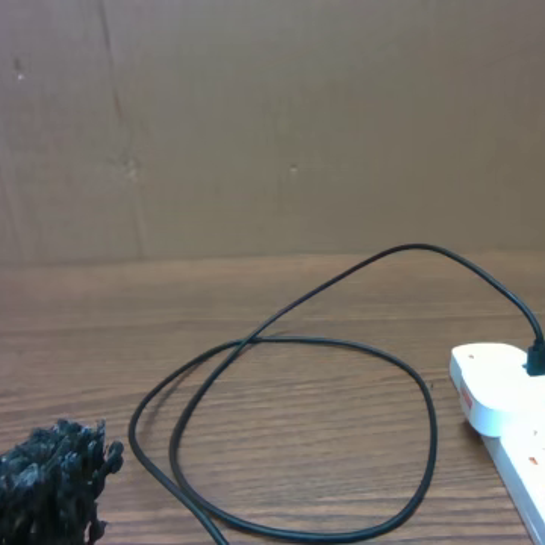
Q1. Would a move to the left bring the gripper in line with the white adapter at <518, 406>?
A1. no

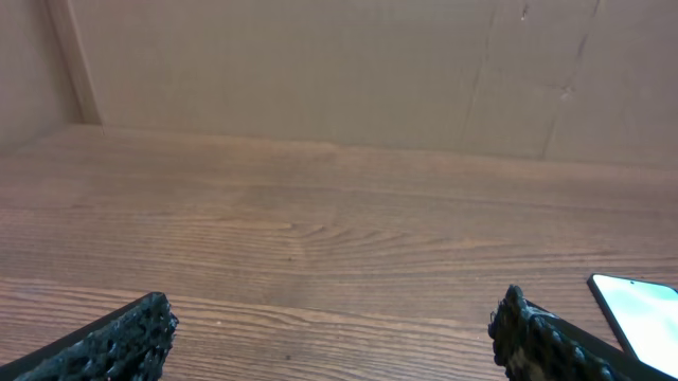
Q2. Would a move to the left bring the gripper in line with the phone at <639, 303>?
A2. no

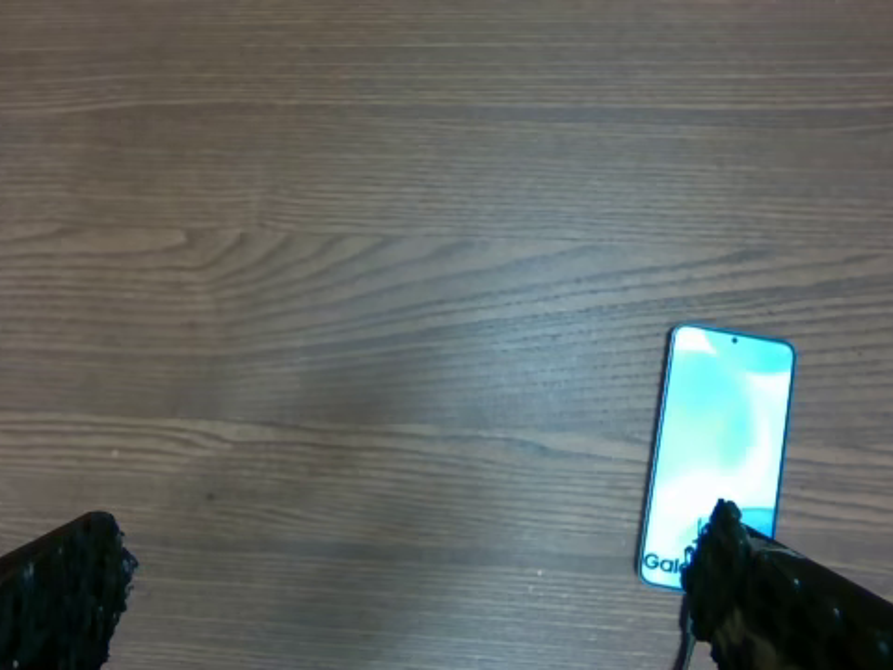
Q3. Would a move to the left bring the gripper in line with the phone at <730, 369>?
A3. no

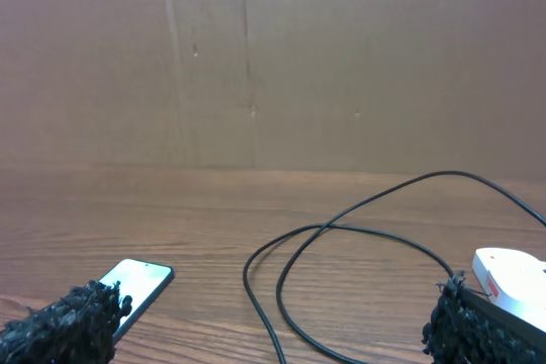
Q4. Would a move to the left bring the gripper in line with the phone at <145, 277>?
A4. yes

